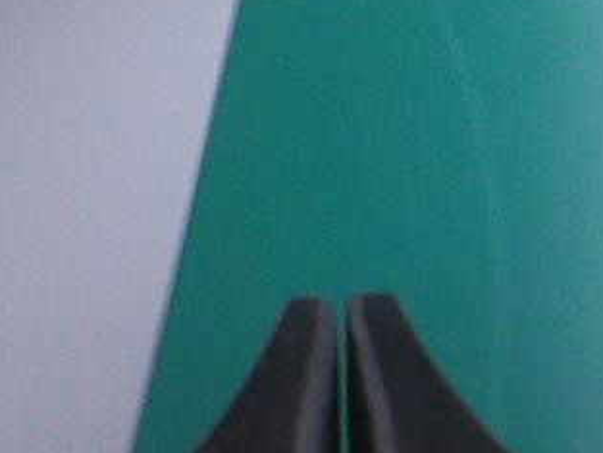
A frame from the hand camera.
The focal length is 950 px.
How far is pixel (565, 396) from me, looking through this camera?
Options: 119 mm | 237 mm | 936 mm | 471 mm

471 mm

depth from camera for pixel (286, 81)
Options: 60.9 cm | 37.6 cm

60.9 cm

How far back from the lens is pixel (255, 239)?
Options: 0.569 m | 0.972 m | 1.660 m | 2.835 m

0.569 m

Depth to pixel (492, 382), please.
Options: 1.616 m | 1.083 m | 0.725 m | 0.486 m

0.486 m

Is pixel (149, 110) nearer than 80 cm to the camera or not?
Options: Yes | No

No

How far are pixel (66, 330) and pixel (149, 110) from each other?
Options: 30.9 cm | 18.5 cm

30.9 cm

